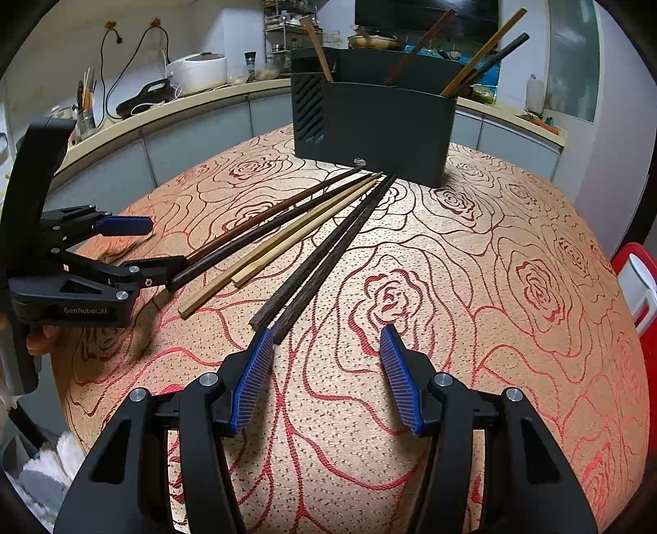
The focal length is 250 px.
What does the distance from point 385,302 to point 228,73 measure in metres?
1.34

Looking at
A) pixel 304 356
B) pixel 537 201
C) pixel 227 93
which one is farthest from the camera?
pixel 227 93

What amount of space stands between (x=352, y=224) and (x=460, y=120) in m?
1.00

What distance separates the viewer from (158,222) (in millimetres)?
225

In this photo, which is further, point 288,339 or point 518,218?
point 518,218

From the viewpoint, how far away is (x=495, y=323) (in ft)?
0.46

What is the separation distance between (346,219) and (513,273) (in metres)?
0.15

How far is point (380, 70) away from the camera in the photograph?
0.785ft

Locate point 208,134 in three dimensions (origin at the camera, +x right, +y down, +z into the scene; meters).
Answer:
(-0.385, -0.443, 0.679)

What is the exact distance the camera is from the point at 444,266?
178 mm

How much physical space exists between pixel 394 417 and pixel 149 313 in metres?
0.16

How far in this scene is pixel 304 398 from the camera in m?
0.11

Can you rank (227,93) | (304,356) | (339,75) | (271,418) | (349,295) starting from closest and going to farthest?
(271,418) < (304,356) < (349,295) < (339,75) < (227,93)

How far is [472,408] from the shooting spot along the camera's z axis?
0.06 metres

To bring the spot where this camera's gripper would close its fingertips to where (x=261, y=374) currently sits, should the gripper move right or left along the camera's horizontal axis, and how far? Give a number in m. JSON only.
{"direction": "left", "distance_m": 0.029}

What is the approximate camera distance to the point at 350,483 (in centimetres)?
8.0

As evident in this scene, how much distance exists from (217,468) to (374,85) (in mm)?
323

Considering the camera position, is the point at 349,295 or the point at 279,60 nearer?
the point at 349,295

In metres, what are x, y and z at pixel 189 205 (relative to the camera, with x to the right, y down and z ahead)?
(-0.154, -0.072, 0.248)

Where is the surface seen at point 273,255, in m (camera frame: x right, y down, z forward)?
(-0.039, -0.010, 0.181)

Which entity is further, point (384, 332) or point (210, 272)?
point (210, 272)

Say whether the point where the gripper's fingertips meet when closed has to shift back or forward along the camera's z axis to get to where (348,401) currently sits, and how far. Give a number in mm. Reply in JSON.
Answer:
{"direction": "back", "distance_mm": 20}

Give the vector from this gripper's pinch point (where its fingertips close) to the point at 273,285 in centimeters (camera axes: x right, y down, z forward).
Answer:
(-3.6, -2.6, 3.4)

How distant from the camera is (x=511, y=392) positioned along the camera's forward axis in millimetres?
62

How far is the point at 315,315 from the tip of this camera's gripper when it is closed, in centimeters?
2.2

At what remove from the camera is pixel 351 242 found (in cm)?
19.6

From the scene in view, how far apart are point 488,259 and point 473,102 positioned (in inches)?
38.86
